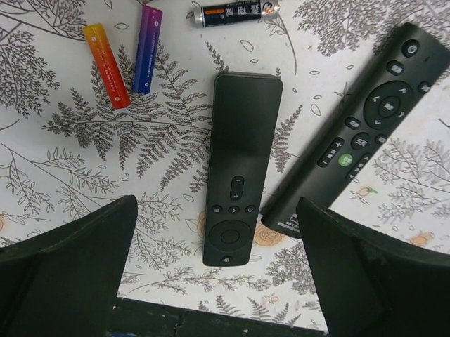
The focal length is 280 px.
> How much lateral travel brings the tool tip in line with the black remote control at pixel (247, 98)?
1.7 cm right
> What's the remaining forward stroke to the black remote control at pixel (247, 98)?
4.9 cm
